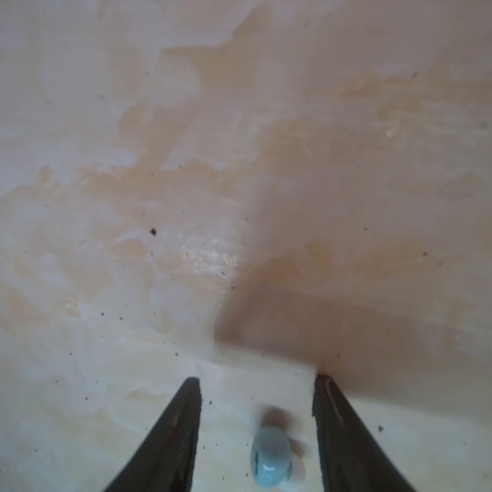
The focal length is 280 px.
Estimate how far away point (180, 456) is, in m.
0.078
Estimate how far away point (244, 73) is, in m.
0.069
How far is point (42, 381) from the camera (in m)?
0.139
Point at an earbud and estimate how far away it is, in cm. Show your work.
Position in the image: (271, 459)
Edges: (250, 457), (292, 457)
Size in pixels = 292 - 250 = 42 px
True size: about 1.6 cm
Depth = focal length * true size / size in pixels = 280 * 1.6 / 42 = 10.7 cm
